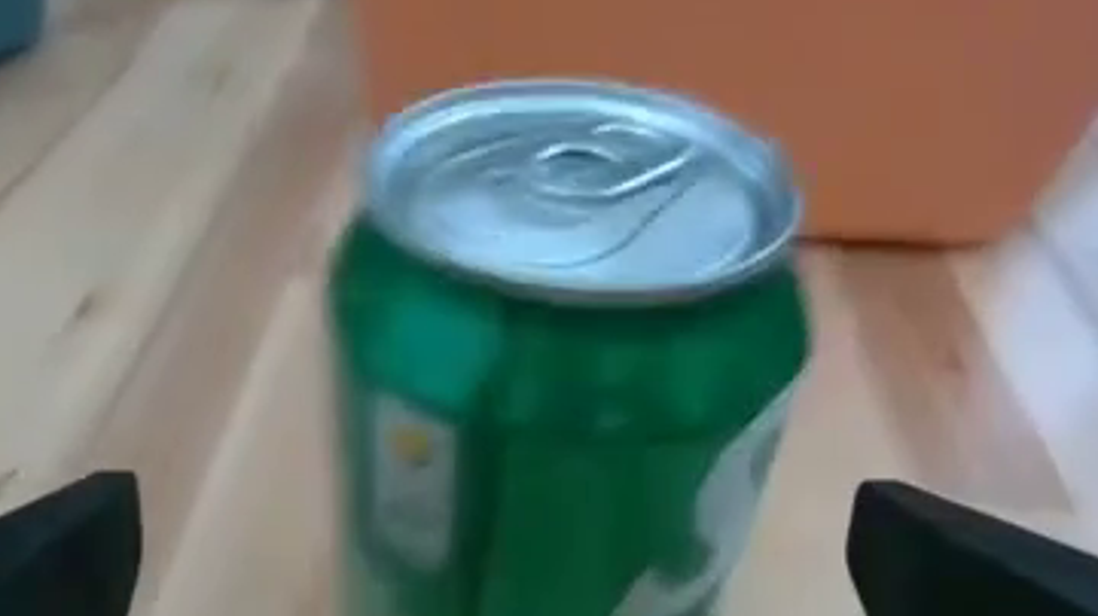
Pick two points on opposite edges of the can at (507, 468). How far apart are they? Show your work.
True size ≈ 5.9 cm
Edges: (340, 468), (770, 468)
Size in the image = 770 - 340 = 430 px
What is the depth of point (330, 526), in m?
0.242
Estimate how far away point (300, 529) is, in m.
0.241
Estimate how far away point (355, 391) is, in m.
0.131
